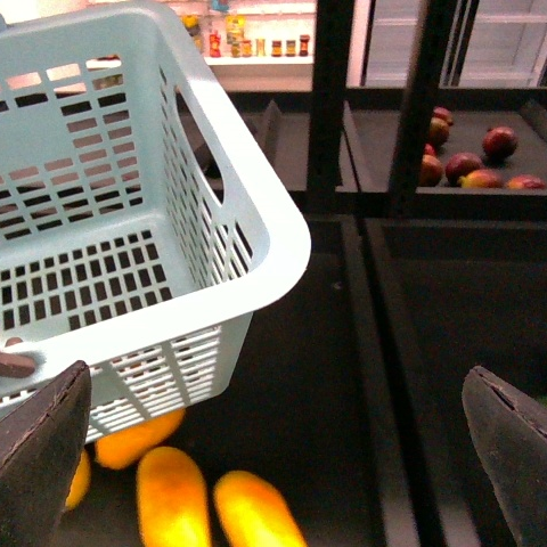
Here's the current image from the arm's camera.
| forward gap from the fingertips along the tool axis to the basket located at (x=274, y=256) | 9.3 cm. |
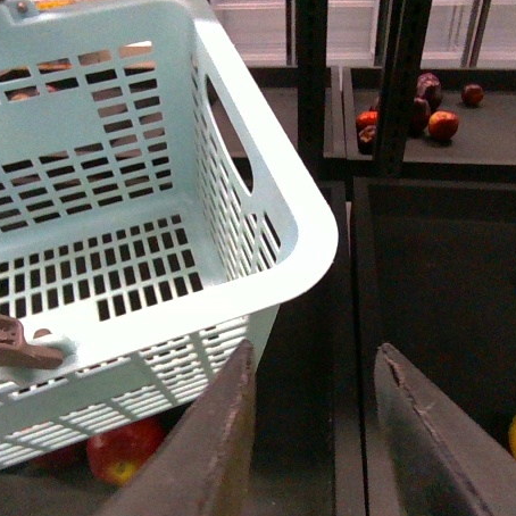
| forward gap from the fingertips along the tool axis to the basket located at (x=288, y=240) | 11.9 cm. |
